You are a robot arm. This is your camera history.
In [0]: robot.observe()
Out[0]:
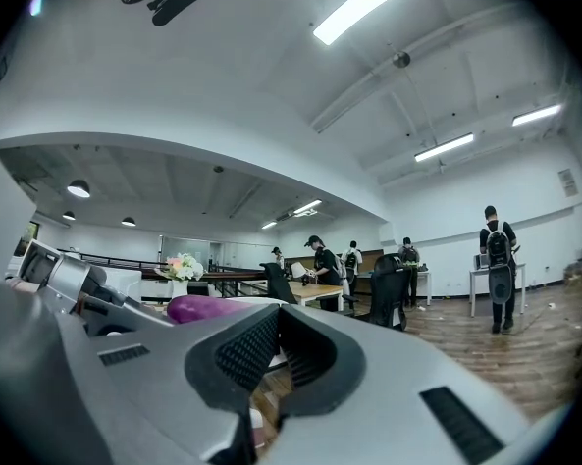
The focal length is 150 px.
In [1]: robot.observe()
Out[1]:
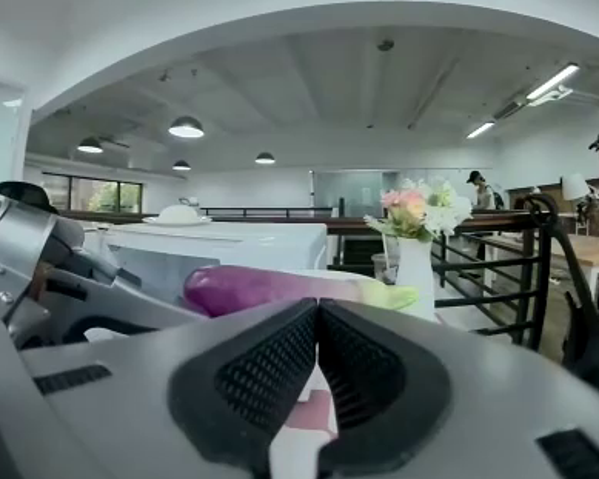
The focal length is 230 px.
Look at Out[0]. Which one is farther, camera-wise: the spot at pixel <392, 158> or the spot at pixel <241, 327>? spot at pixel <392, 158>
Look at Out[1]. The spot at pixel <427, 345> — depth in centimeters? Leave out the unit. 7
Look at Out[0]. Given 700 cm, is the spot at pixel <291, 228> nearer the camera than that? yes
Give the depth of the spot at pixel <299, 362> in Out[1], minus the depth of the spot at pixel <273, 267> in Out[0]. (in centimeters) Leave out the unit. -120
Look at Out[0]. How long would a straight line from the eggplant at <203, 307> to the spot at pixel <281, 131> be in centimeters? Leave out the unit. 227
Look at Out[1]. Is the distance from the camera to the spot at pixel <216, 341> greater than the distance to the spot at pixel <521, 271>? no
